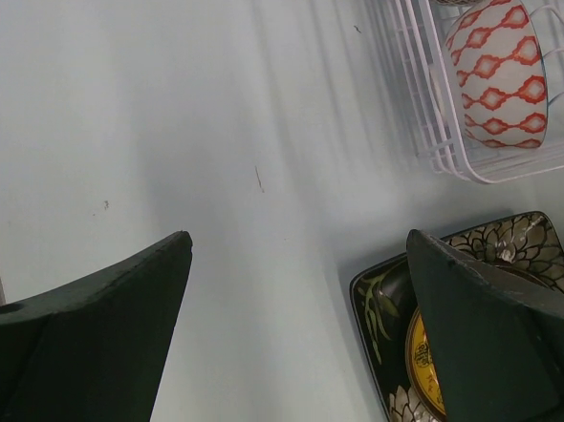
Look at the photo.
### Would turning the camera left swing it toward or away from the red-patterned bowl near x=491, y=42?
away from

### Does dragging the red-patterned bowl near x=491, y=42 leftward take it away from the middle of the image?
no

